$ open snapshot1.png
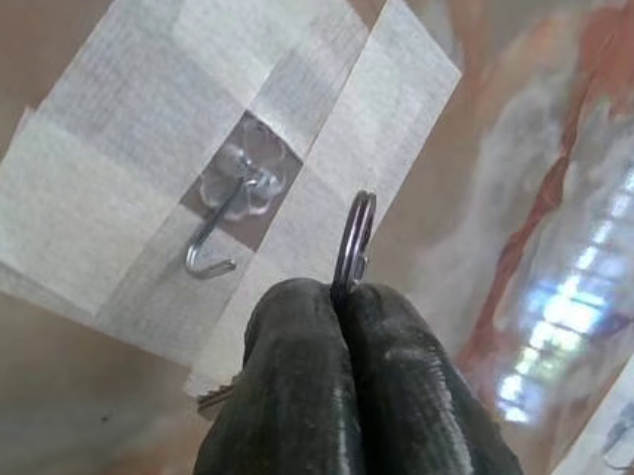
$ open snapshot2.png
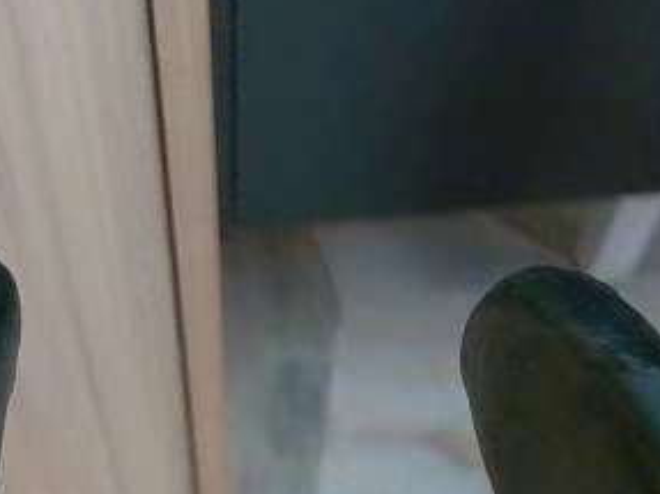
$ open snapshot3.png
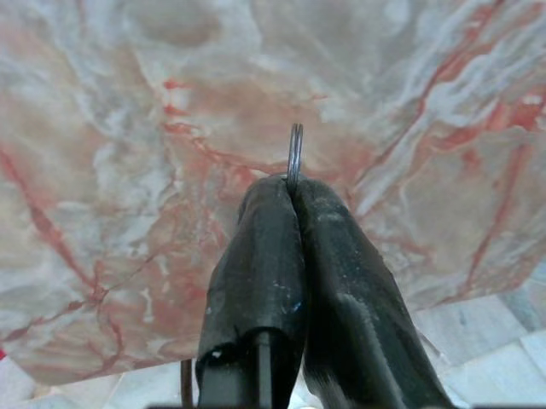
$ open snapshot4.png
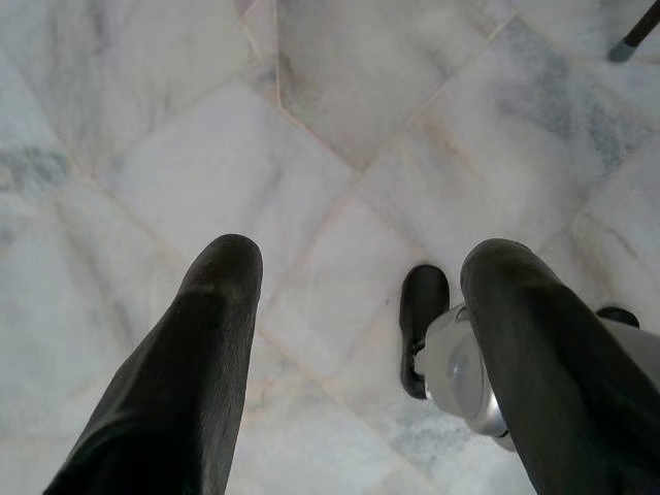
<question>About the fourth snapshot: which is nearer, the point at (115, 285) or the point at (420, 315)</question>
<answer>The point at (420, 315).</answer>
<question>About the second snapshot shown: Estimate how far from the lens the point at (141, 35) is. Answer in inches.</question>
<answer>Approx. 10.6in.</answer>
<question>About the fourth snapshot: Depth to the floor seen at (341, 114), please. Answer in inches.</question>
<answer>Approx. 26.0in.</answer>
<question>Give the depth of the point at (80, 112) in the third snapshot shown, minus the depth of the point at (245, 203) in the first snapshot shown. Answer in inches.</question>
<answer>5.9in.</answer>
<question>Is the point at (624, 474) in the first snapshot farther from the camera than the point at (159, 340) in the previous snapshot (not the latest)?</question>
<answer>No.</answer>
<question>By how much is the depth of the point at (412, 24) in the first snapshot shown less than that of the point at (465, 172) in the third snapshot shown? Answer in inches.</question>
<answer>10.3in.</answer>
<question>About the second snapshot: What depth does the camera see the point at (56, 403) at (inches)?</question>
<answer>Approx. 16.3in.</answer>
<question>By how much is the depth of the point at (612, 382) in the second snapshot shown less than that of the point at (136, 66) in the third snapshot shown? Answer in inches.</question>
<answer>7.4in.</answer>
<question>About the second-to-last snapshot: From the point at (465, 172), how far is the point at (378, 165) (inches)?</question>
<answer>Approx. 4.7in.</answer>
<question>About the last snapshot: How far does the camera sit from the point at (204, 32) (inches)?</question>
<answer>Approx. 27.2in.</answer>
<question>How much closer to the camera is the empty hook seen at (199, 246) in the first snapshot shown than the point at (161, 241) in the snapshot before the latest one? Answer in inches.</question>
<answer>9.9in.</answer>
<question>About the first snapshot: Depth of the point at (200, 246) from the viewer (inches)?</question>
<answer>Approx. 5.1in.</answer>
